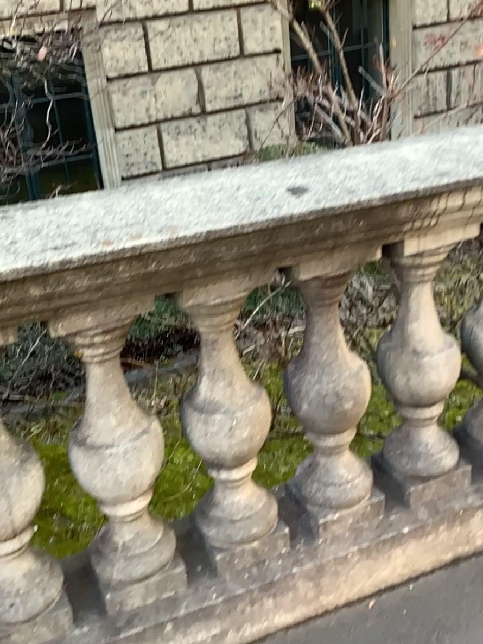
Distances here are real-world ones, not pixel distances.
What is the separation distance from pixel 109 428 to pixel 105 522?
253mm

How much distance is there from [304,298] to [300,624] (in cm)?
78

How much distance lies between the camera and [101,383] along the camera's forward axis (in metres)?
1.79

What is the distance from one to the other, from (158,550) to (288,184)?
847 millimetres

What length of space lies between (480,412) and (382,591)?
510mm

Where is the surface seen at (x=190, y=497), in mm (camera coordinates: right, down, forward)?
(-130, 449, 2259)

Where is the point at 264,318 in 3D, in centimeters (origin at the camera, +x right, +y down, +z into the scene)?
(8, -1, 312)

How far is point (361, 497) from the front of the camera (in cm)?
214

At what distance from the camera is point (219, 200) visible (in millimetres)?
1609

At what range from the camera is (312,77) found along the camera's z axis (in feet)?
8.49

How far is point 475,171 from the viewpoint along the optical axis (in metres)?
1.76

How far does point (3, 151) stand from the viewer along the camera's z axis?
3.14 m

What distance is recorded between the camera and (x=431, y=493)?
217 cm

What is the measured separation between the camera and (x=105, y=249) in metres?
1.47

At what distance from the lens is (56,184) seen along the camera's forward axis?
3313 mm

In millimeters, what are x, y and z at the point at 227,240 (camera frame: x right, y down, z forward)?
(-26, -147, 1557)

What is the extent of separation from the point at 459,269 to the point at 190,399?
713 mm
